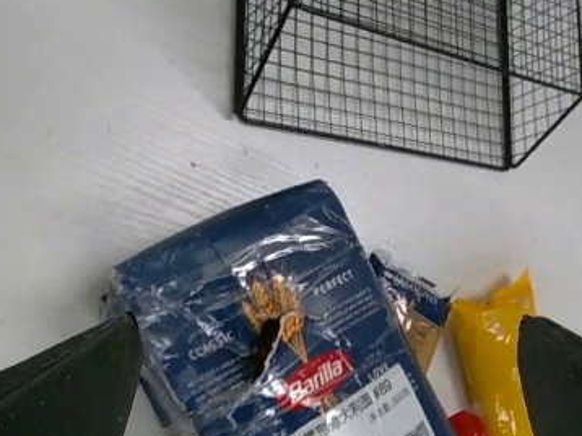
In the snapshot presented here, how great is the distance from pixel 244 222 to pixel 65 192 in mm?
110

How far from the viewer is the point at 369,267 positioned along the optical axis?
37.9cm

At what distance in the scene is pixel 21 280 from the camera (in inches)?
14.39

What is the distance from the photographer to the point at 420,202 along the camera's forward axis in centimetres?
49.5

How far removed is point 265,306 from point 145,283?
6.4 centimetres

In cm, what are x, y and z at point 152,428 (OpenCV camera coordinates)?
(-8.3, 12.6, 38.1)

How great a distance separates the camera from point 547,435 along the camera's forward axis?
4.87 inches

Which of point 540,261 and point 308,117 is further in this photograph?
point 540,261

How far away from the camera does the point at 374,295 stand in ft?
1.23

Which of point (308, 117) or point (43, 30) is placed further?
point (308, 117)

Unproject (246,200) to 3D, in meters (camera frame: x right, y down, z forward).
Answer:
(-0.029, -0.011, 0.432)

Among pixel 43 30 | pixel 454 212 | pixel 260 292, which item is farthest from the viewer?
pixel 454 212

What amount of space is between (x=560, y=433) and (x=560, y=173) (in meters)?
0.50

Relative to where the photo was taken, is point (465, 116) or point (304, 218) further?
point (465, 116)

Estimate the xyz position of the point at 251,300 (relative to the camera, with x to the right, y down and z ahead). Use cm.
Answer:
(-2.1, 4.4, 34.1)

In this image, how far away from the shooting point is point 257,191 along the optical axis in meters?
0.44

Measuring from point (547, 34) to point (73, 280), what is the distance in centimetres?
47.6

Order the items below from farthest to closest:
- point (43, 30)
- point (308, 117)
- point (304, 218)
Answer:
1. point (308, 117)
2. point (43, 30)
3. point (304, 218)

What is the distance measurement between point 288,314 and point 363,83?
0.22 meters

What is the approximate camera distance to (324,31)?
482 millimetres

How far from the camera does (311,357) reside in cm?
34.1

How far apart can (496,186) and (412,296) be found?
149 mm

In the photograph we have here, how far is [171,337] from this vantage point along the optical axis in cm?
32.2
